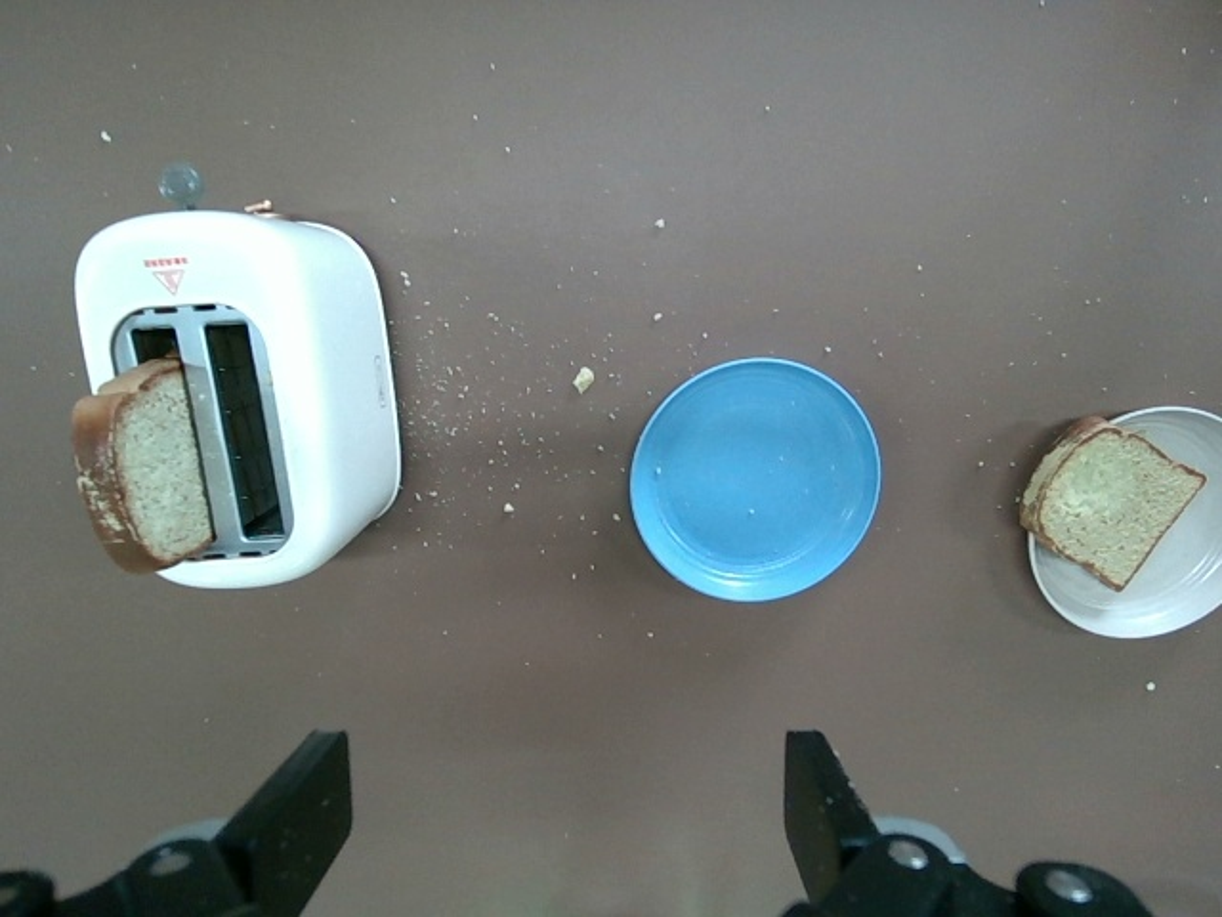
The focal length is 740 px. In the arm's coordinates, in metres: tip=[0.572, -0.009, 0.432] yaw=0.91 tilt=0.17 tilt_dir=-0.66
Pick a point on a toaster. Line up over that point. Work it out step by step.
Toaster: pixel (264, 304)
Where the gripper would land: (602, 402)
Offset right in the image ≈ -0.184 m
Offset up in the image ≈ 0.089 m
Image right, in the arm's axes = (cos(yaw), sin(yaw)) = (cos(0.91), sin(0.91)) = (0.614, 0.790)
Image up, in the arm's axes = (-sin(yaw), cos(yaw)) = (-0.790, 0.614)
Move = offset right × image right + offset up × image up = -0.184 × (0.614, 0.790) + 0.089 × (-0.790, 0.614) = (-0.183, -0.091) m
New position = tip + move = (0.572, -0.009) + (-0.183, -0.091) = (0.389, -0.100) m
Distance to move = √((-0.183)² + (-0.091)²) = 0.204 m
Already lined up (within 0.02 m)? 0.204 ≥ 0.02, so no
